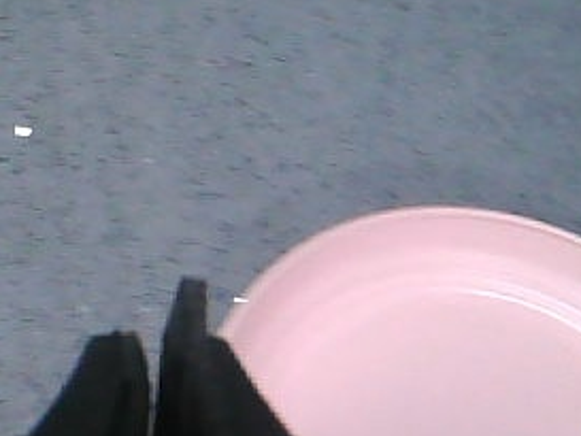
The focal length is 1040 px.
**Question:** Judging from the image, how far is the spot at (35,209) from the spot at (409,296)? Report lengths in millimetres.
**Answer:** 149 mm.

**Question:** Along the viewing direction, how far away is the spot at (203,390)? Report lengths in millimetres.
**Answer:** 103 mm.

**Question:** Judging from the image, how far is the spot at (411,213) from the spot at (203,390)? Report lengths in millimetres.
**Answer:** 297 mm.

**Question:** Where along the depth axis is the spot at (3,175), counting from the camera? Report lengths in millimetres.
**Answer:** 415 mm.

**Question:** Checking: how far is the spot at (411,213) from my camera right now? Report lengths in millimetres.
**Answer:** 394 mm.

